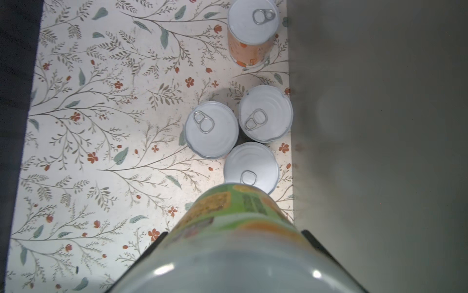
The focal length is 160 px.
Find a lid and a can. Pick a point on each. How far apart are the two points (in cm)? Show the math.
Lid: pixel (212, 127), depth ≈ 22.5 cm
Can: pixel (252, 15), depth ≈ 23.6 cm
Difference in the image plane ≈ 16.2 cm
Depth difference = 23.6 - 22.5 = 1.1 cm
Total distance = √(difference in the image plane² + depth difference²) = √(16.2² + 1.1²) = 16.2 cm
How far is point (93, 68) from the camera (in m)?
0.297
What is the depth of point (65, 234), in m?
0.276
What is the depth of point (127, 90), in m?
0.293
